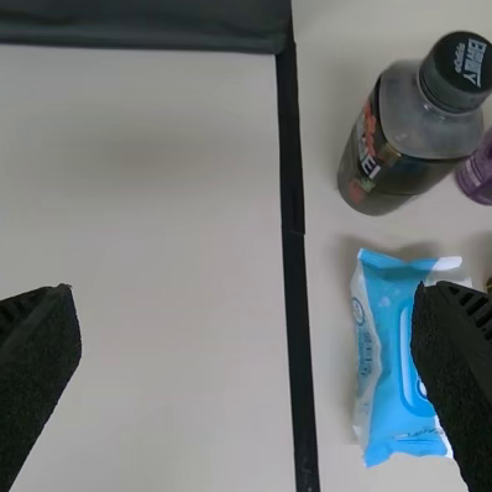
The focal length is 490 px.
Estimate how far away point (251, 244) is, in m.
0.391
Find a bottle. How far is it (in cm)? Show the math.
Position in the image: (418, 127)
Opposite edges: (369, 98), (473, 150)
Size in pixels = sqrt((473 - 369)^2 + (150 - 98)^2) = 116 px
True size: about 7.1 cm
Distance = focal length * true size / size in pixels = 490 * 7.1 / 116 = 30.0 cm
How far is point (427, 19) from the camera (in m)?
0.465
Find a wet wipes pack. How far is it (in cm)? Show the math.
Position in the image: (396, 420)
Opposite edges: (395, 451), (413, 260)
Size in pixels = sqrt((413 - 395)^2 + (451 - 260)^2) = 192 px
True size: about 13.9 cm
Distance = focal length * true size / size in pixels = 490 * 13.9 / 192 = 35.5 cm
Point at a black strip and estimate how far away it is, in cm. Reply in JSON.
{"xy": [292, 186], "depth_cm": 40.7}
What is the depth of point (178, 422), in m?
0.354
